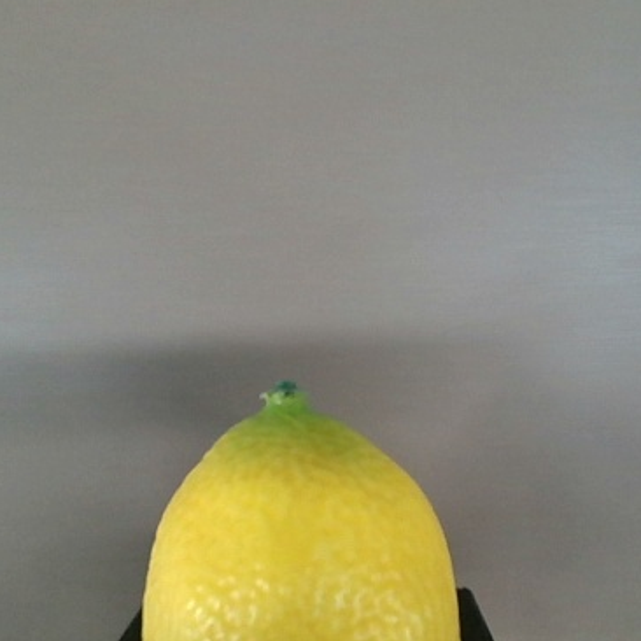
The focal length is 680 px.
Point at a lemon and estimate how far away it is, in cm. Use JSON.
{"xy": [302, 610], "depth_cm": 10.8}
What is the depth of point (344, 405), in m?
0.229
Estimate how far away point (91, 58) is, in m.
0.229
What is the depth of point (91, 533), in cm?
24.5
